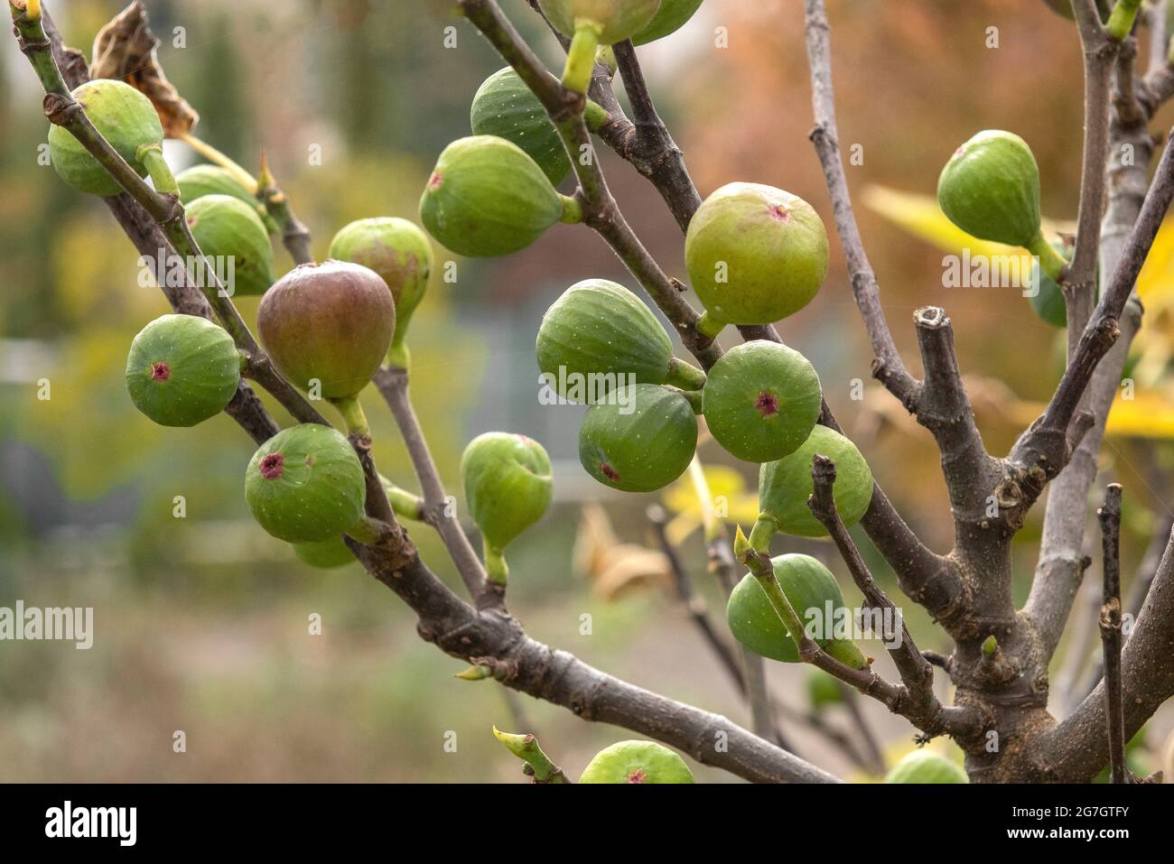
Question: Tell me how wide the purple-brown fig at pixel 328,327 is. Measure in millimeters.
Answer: 42 millimetres.

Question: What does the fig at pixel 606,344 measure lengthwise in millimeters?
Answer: 51 millimetres.

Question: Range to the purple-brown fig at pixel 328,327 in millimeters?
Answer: 524 millimetres.

